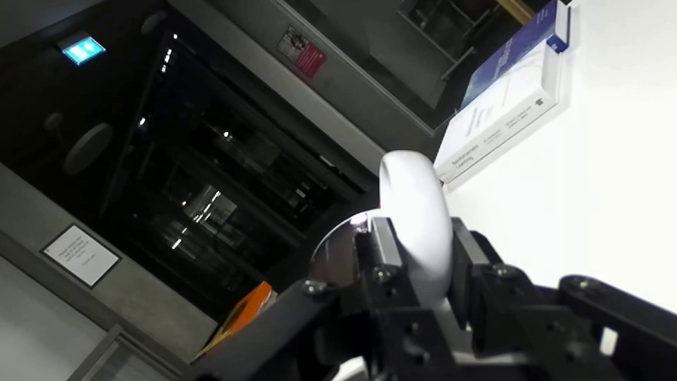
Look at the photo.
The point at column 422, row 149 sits 442.6 centimetres from the camera.
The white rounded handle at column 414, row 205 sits 15.7 centimetres from the camera.
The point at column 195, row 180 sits 607.4 centimetres from the camera.
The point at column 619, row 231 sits 41.4 centimetres from the camera.
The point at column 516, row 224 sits 56.7 centimetres from the camera.
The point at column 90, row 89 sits 434.0 centimetres from the camera.
